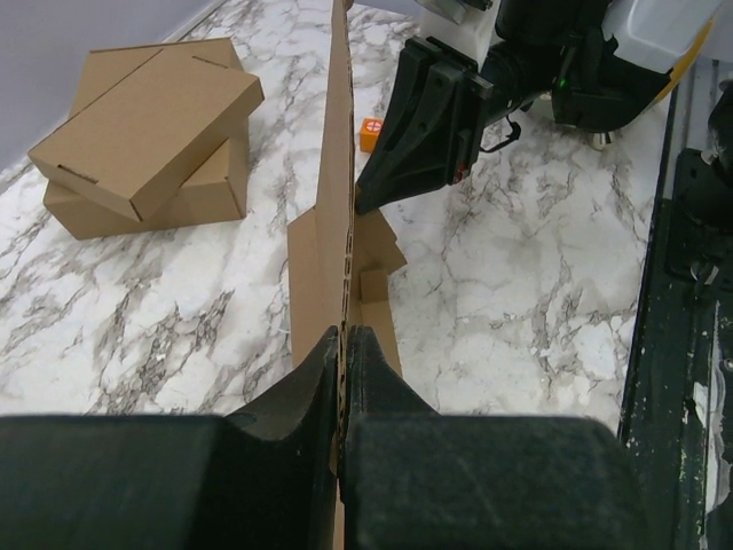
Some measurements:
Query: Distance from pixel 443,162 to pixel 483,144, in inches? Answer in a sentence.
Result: The real-world distance between pixel 483,144 and pixel 443,162 is approximately 9.2in.
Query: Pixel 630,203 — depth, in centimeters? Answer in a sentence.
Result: The camera sees pixel 630,203 at a depth of 51.2cm.
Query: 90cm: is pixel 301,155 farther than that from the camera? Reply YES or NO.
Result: NO
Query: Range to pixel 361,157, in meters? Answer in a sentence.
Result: In camera coordinates, pixel 361,157 has a depth of 0.552m.
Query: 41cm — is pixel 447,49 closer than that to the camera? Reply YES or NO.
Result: YES
